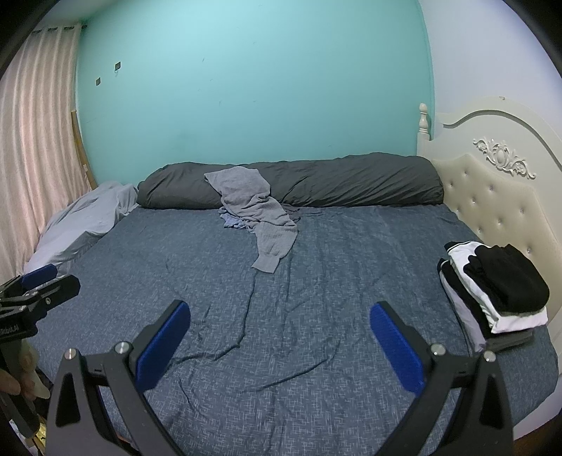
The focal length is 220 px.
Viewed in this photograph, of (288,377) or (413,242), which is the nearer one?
(288,377)

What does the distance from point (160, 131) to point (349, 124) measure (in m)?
1.277

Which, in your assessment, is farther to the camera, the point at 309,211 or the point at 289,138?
the point at 289,138

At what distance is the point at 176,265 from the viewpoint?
734 millimetres

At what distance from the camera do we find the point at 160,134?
4.086 ft

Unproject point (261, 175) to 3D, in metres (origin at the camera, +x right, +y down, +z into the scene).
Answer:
(-0.101, -0.342, 1.109)

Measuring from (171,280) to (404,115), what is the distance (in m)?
1.517

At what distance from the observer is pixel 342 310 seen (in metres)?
0.539

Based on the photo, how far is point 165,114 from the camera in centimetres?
116.3

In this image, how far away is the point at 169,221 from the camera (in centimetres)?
103.2

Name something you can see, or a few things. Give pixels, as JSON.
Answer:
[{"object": "tufted cream headboard", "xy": [492, 196]}]

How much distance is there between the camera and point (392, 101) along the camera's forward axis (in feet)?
3.282

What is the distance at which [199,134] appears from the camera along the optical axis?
4.079 ft

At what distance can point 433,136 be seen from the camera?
0.978 metres

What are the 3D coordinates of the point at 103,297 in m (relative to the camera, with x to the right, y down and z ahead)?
(-0.649, 0.208, 0.574)

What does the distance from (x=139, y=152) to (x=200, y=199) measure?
2.769 ft

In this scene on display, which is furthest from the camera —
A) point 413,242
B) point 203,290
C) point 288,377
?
point 413,242

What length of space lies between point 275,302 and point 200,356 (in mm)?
251
